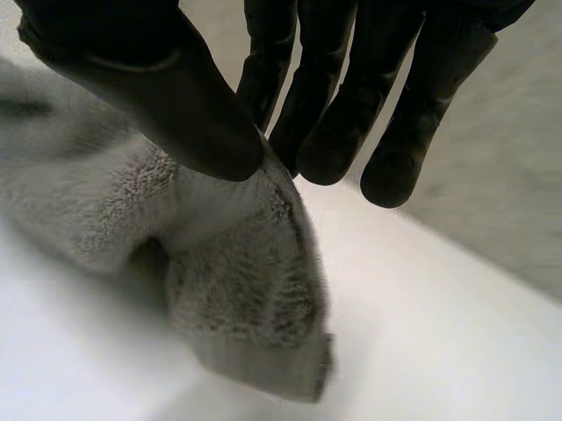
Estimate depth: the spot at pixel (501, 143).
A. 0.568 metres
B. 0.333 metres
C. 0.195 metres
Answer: A.
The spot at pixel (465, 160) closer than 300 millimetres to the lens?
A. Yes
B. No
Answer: B.
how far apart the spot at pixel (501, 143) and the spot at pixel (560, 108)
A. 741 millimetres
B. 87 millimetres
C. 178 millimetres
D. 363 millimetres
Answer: B.
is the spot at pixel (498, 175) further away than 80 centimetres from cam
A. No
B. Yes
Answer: A.
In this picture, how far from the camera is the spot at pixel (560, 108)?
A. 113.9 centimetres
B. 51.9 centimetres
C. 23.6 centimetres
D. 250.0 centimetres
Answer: B.
